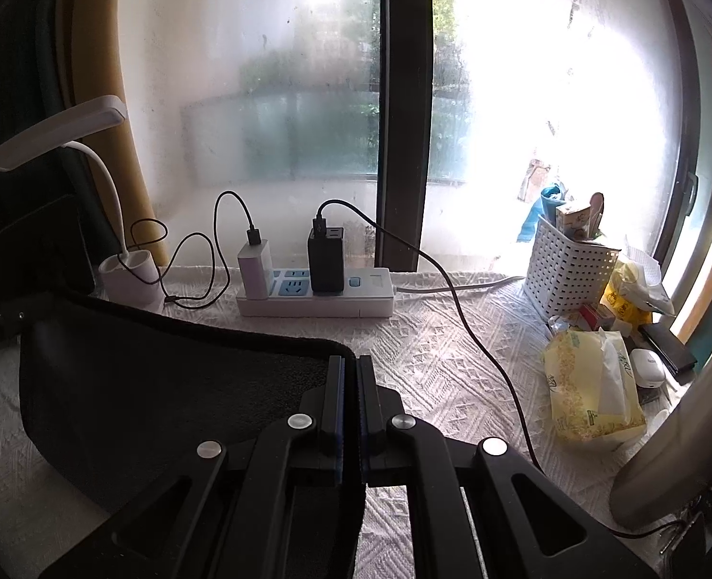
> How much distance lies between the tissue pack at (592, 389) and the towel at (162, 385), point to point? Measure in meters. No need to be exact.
0.31
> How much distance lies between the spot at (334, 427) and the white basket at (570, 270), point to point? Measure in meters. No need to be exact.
0.34
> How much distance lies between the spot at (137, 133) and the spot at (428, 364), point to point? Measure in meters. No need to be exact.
0.63
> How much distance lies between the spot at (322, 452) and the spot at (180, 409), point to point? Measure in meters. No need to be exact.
0.11
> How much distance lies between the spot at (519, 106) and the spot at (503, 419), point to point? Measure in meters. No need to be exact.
0.47
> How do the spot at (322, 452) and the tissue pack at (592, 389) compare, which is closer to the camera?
spot at (322, 452)
